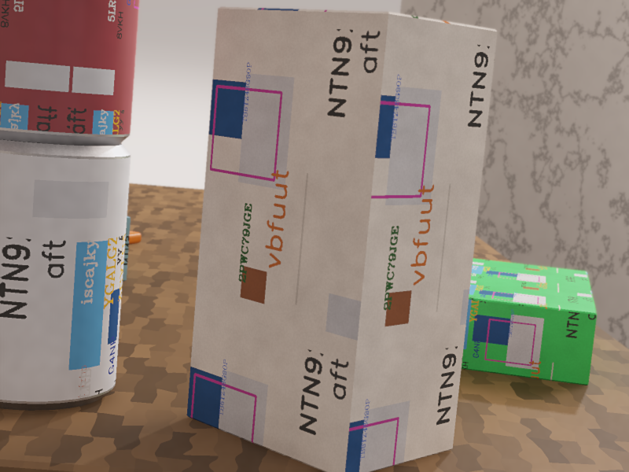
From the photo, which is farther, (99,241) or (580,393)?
(580,393)

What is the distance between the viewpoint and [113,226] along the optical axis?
0.484 m

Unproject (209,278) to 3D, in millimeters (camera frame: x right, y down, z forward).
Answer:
(-43, 18, 473)

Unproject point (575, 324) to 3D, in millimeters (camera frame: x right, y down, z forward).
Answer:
(135, 46, 601)

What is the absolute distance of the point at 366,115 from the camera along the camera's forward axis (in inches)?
16.19

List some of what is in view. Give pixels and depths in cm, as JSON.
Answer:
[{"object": "box", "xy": [339, 232], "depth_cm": 42.2}]

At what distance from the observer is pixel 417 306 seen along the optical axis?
1.447ft

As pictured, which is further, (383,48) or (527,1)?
(527,1)

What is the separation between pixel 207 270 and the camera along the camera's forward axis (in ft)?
1.552

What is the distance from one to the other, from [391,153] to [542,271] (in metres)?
0.339

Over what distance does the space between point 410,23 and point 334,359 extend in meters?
0.125

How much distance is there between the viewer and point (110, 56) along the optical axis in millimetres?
468

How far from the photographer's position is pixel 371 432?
43.2 centimetres

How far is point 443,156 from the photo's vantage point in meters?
0.438

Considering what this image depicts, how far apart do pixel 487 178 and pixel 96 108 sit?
4802 mm

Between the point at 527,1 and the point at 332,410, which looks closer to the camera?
the point at 332,410

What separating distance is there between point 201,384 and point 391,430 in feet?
0.281

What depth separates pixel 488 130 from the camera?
518.4 cm
